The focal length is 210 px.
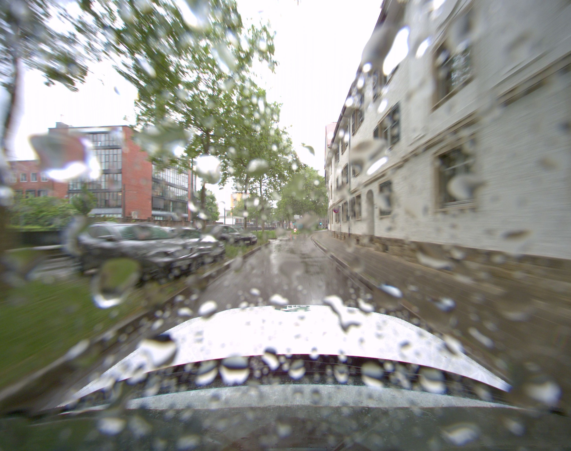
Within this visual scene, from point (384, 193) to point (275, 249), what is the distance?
679 cm

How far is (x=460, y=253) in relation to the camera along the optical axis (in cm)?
523

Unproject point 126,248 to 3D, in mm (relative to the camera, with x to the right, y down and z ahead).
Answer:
(-3786, 557, 4951)

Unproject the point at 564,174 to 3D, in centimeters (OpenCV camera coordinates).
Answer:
(425, -75, 330)

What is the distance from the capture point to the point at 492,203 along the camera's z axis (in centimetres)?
448

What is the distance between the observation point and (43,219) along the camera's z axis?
2313cm

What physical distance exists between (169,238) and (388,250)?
8.47 meters

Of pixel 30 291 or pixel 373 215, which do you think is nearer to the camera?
pixel 30 291

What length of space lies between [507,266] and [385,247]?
6.04 metres

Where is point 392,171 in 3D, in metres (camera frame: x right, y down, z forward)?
(4.40, -2.21, 9.09)

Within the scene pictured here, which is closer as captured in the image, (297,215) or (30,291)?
(30,291)

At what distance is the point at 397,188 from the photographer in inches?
345

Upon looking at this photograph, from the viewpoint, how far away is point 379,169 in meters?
10.5

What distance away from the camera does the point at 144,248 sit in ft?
16.5

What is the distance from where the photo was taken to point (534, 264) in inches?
144

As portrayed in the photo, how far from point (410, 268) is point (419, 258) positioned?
937 mm

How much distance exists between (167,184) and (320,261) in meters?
46.7

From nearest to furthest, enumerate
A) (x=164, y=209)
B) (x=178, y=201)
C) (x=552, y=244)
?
(x=552, y=244), (x=164, y=209), (x=178, y=201)

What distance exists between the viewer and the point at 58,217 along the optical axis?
77.9 feet

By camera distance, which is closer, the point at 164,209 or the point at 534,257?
the point at 534,257

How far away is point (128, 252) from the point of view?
16.5 feet

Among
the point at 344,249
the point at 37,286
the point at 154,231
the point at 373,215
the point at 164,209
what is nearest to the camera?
the point at 37,286

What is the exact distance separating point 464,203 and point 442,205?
2.66ft
